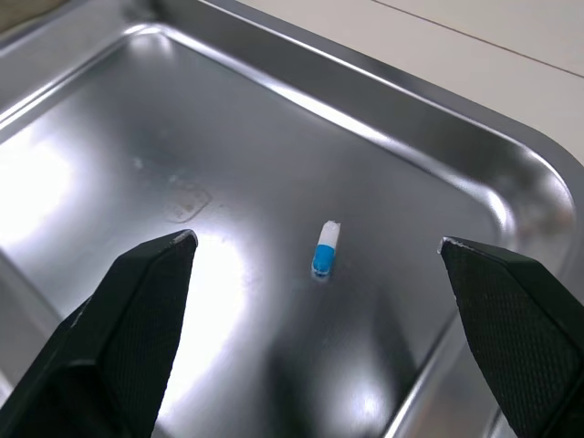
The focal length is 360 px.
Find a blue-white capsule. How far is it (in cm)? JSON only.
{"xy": [323, 260], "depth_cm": 14.7}
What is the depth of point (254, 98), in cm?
21.1
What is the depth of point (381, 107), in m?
0.179
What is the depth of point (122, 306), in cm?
6.1
